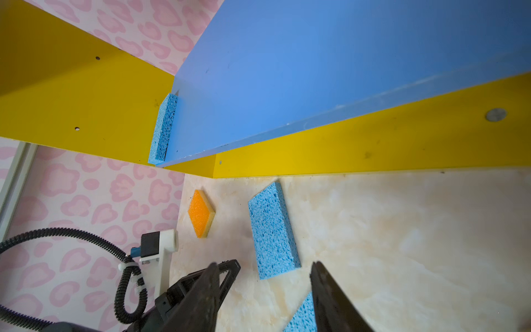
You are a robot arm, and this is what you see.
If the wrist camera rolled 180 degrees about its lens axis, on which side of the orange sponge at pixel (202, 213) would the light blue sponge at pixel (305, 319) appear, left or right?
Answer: left
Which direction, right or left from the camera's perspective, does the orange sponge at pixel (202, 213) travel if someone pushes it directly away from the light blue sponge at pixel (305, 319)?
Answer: left
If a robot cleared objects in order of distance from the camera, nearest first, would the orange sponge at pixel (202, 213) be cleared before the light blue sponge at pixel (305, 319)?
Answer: no
